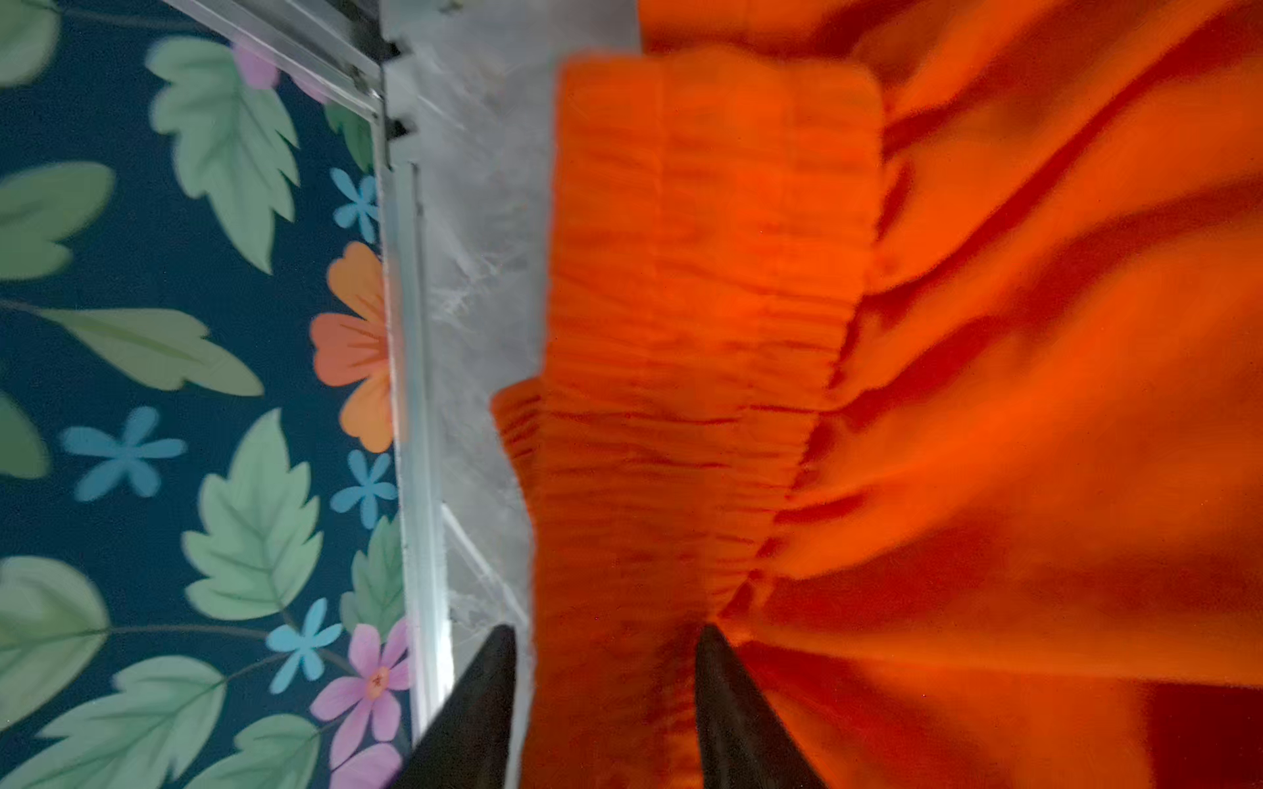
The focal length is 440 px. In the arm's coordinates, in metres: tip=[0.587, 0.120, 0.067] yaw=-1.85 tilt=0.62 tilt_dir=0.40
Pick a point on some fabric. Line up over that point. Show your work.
Fabric: pixel (883, 425)
Going straight down, the gripper lands at: (602, 654)
Offset right in the image: about 0.055 m
Offset up in the image: about 0.046 m
Image right, in the arm's axes = (cos(yaw), sin(yaw)) = (cos(-1.85), sin(-1.85)) = (-0.276, -0.961)
Image up, in the arm's axes = (-sin(yaw), cos(yaw)) = (0.961, -0.276)
Move = offset right * image right + offset up * image up = 0.055 * (-0.276, -0.961) + 0.046 * (0.961, -0.276) = (0.029, -0.066) m
Goal = tip + move = (0.587, 0.120) + (0.029, -0.066) = (0.616, 0.054) m
Distance to move = sqrt(0.029^2 + (-0.066)^2) = 0.072 m
Lined up to begin with (within 0.02 m)? 0.072 >= 0.02, so no
